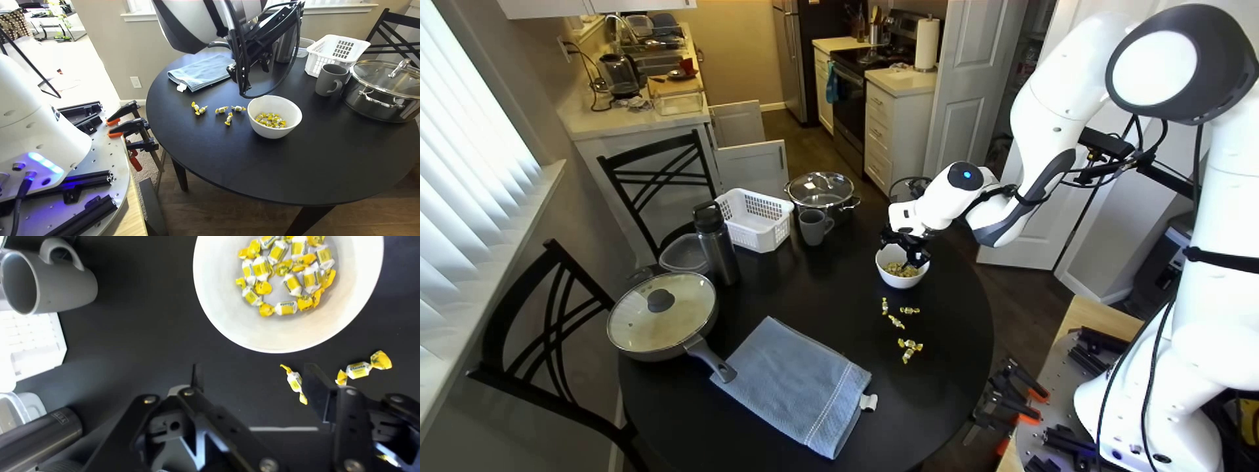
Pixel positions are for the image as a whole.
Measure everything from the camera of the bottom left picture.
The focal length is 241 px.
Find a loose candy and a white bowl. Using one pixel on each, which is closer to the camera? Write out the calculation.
Loose candy: at (294, 382), depth: about 29.4 cm
White bowl: at (272, 334), depth: about 26.1 cm
Depths: 26.1 < 29.4
Answer: white bowl
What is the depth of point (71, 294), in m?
0.37
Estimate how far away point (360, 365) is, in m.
0.26
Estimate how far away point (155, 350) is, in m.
0.40
